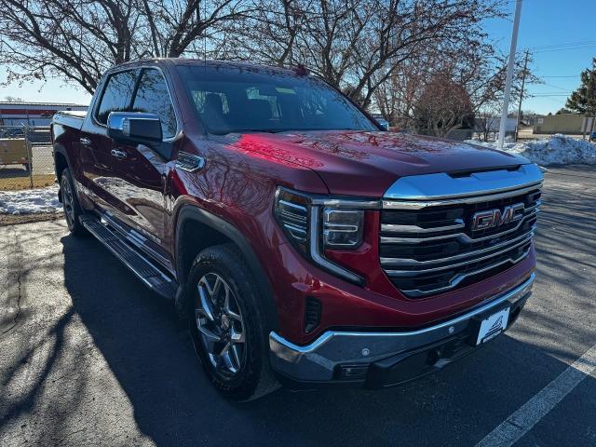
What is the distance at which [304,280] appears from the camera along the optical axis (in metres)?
1.96

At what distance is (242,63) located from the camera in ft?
12.4

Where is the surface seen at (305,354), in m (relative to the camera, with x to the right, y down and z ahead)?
(0.04, 0.59, 2.00)

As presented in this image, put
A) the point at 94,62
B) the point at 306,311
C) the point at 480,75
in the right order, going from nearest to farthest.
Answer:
the point at 306,311
the point at 94,62
the point at 480,75

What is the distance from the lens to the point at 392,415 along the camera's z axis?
2.56 meters

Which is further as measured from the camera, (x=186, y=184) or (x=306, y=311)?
(x=186, y=184)

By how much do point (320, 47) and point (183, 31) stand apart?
2684 millimetres

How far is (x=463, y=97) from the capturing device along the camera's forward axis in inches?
491

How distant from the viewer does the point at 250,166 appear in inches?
89.3

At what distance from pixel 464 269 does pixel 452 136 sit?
24.0 m

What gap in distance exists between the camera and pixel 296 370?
6.70 feet

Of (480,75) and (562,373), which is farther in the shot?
(480,75)

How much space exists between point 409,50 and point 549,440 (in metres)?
7.72

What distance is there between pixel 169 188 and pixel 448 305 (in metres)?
1.85

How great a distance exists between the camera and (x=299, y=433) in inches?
94.5

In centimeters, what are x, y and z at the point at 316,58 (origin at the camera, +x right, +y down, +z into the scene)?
(38, -345, 923)

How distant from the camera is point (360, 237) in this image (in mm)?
1957

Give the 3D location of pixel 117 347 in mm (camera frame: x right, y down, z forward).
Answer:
(-1317, 909, 3236)

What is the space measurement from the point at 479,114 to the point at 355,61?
11.2m

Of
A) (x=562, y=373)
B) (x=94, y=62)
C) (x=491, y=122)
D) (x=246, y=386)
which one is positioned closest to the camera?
(x=246, y=386)

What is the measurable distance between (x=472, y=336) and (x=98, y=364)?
7.88 feet

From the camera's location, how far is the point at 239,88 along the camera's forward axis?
3342mm

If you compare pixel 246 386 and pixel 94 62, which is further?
pixel 94 62
